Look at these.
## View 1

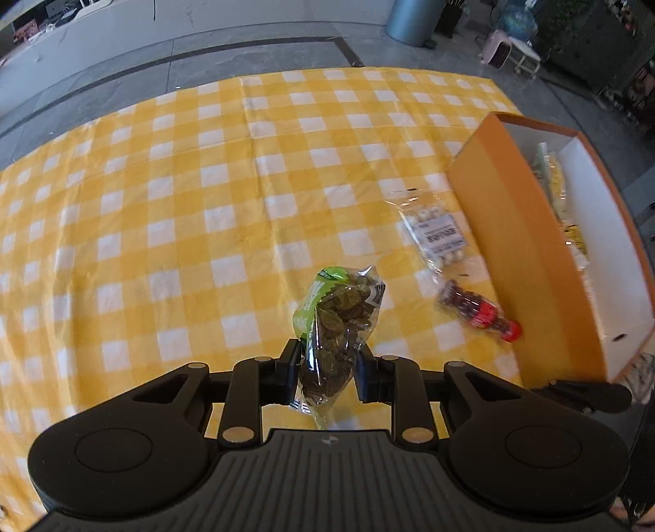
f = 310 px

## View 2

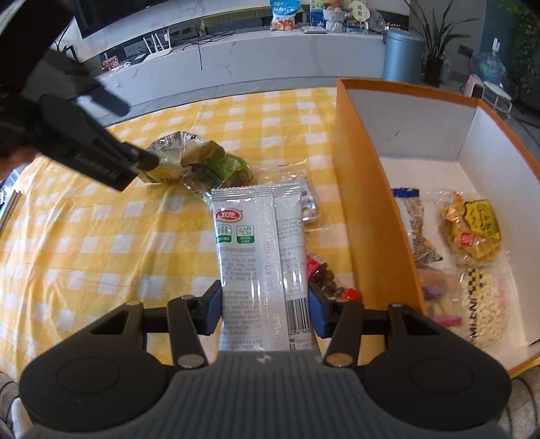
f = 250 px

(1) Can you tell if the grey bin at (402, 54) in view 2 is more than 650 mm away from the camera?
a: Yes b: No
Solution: a
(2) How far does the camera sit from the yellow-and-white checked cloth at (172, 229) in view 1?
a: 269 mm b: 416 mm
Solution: a
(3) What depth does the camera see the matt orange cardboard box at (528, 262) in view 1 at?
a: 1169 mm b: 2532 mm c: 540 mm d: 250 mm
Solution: d
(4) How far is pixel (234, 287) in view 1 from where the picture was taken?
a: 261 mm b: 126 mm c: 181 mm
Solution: a
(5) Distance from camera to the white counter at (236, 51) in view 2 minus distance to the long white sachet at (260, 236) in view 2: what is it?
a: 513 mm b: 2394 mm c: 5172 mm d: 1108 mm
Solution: d
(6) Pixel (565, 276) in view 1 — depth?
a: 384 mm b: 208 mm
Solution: b
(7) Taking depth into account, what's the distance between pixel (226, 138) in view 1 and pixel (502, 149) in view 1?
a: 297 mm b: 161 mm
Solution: a
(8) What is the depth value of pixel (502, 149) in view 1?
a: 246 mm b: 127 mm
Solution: a
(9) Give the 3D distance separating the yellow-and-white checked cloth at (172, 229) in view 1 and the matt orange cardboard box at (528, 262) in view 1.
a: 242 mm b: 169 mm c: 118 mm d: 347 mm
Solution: d
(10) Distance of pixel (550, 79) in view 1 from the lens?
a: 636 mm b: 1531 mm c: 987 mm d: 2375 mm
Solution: b
